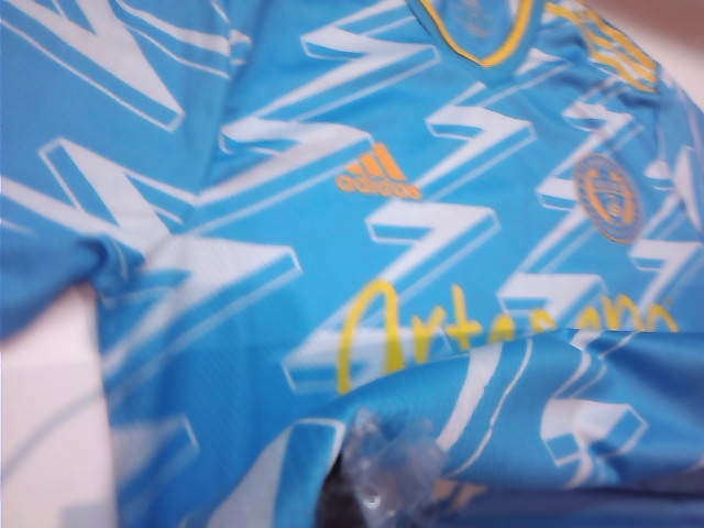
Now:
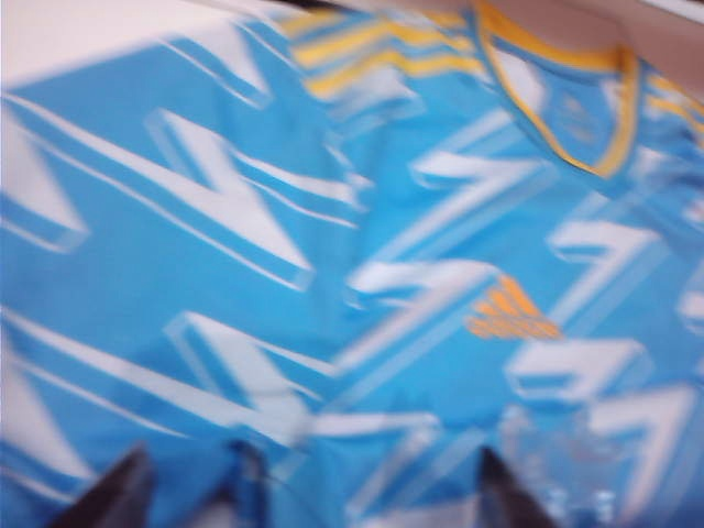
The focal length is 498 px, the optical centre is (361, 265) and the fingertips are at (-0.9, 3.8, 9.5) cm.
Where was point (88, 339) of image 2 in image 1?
out of view
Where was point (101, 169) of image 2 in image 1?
out of view
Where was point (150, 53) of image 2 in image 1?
out of view
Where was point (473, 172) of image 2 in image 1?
[361, 48]
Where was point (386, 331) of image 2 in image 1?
[255, 175]
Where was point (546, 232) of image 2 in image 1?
[425, 111]
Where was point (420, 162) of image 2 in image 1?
[308, 32]
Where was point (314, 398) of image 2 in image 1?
[175, 221]
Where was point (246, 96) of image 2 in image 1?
out of view
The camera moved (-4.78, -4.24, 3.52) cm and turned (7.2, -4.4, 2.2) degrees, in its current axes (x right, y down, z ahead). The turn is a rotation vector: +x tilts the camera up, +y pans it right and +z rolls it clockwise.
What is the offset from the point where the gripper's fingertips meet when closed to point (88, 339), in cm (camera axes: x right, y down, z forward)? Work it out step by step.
Match in image 1: out of view, so can't triangulate
Depth by eye ≈ 18.2 cm
Right of the camera = (x − centre x) × depth / focal length = (88 − 361) × 18.2 / 498 = -10.0 cm
Down from the camera = (y − centre y) × depth / focal length = (339 − 265) × 18.2 / 498 = 2.7 cm
Offset = (right, down, depth) − fingertips = (-10.0, 2.7, 18.2) − (-0.9, 3.8, 9.5) = (-9.1, -1.1, 8.7) cm
Between the fingers? no
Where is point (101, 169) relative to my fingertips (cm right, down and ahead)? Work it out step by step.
Match in image 1: out of view, so can't triangulate
Depth by eye ≈ 21.1 cm
Right of the camera = (x − centre x) × depth / focal length = (101 − 361) × 21.1 / 498 = -11.0 cm
Down from the camera = (y − centre y) × depth / focal length = (169 − 265) × 21.1 / 498 = -4.1 cm
Offset = (right, down, depth) − fingertips = (-11.0, -4.1, 21.1) − (-0.9, 3.8, 9.5) = (-10.1, -7.9, 11.6) cm
Between the fingers? no
